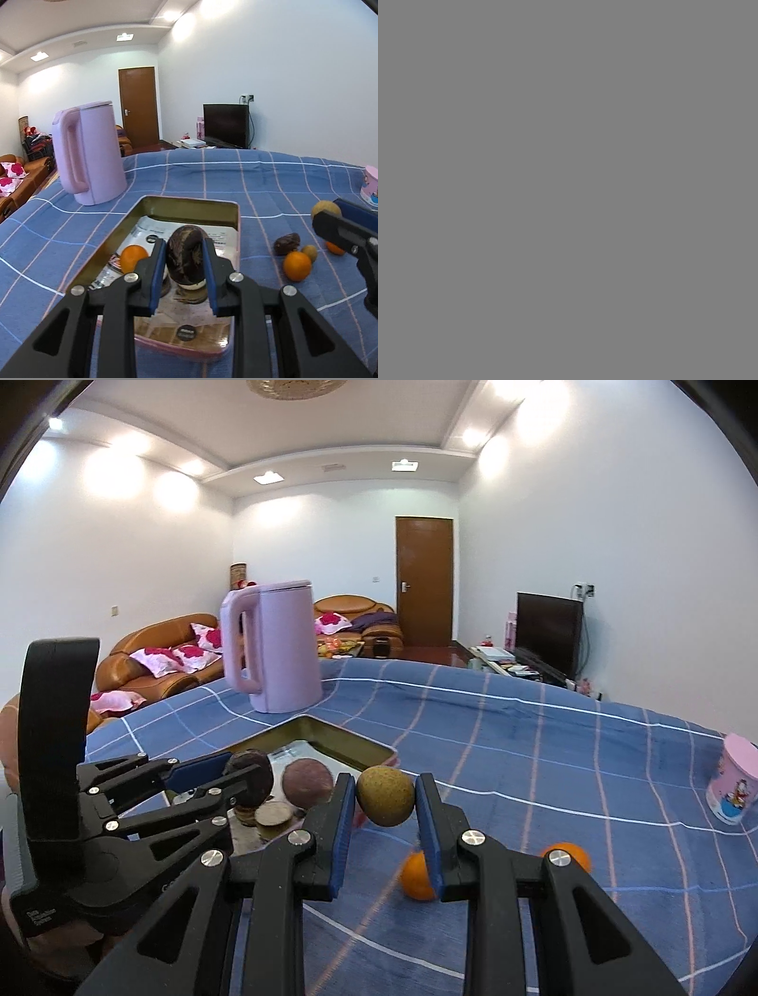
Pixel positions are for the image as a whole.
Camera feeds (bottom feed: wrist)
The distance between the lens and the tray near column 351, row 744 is 31 centimeters.
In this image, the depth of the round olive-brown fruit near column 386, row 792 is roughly 11 centimeters.
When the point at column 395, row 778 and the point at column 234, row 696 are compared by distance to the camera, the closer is the point at column 395, row 778.
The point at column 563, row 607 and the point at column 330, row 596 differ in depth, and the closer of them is the point at column 563, row 607.
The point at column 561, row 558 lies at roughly 148 centimeters from the camera.
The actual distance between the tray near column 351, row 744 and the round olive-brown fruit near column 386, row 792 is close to 20 centimeters.
